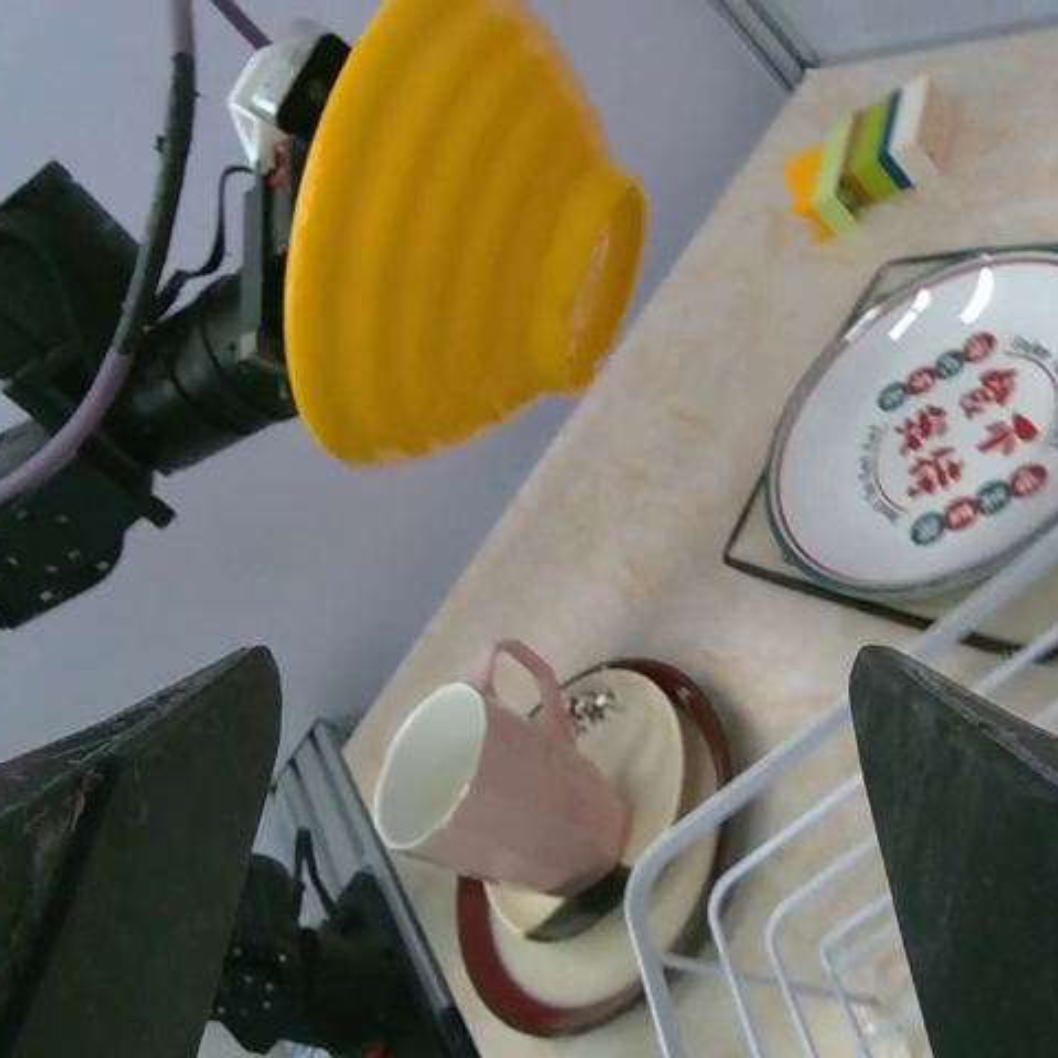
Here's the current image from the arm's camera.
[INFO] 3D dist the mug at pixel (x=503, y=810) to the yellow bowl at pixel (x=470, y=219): 30 centimeters.
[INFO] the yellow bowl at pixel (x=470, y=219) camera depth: 21 centimeters.
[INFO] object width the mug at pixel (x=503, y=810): 10 centimeters.
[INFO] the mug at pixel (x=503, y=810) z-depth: 43 centimeters.
